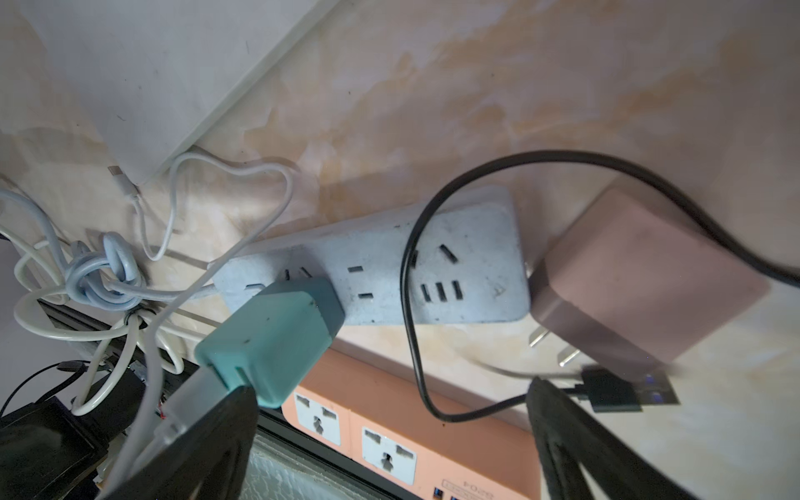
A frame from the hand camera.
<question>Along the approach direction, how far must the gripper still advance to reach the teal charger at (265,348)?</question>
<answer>0.011m.</answer>
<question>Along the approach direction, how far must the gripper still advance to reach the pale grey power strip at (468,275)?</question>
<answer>0.026m.</answer>
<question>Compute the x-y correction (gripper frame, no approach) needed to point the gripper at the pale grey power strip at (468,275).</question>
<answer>Right 0.027m / up 0.032m.</answer>
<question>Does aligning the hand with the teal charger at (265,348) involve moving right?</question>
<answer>No.</answer>
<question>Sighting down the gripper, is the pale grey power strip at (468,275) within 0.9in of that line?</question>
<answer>No.</answer>
